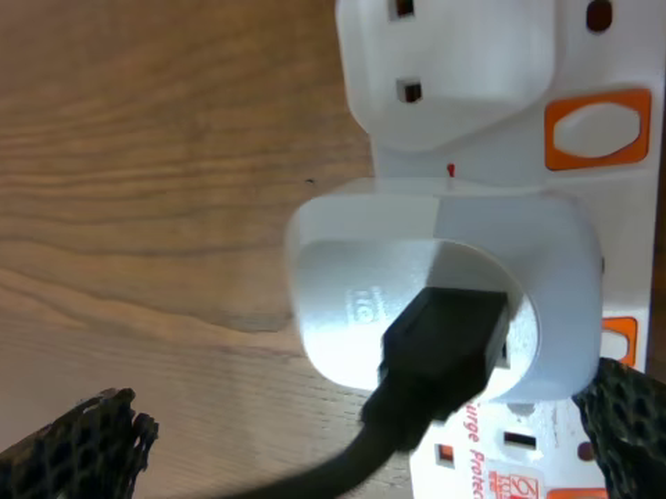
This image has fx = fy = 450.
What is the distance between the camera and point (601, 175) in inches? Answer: 3.9
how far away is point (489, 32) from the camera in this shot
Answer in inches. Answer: 3.8
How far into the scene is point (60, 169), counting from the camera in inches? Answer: 8.8
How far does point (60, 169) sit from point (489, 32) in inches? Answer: 8.3
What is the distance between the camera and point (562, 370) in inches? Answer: 3.3
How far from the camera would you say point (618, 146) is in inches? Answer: 3.8
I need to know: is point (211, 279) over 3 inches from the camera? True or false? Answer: true
